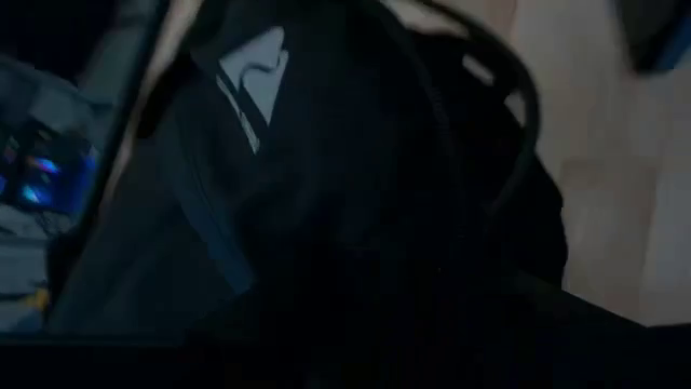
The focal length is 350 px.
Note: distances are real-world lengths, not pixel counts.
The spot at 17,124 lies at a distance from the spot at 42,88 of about 0.45m.
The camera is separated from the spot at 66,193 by 2.16m.
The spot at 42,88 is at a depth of 2.37m.
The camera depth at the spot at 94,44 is 3.06m.
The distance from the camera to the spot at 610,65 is 0.22m.
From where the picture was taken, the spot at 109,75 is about 2.92m away.
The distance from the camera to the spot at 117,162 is 0.48m.
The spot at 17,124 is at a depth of 2.07m.
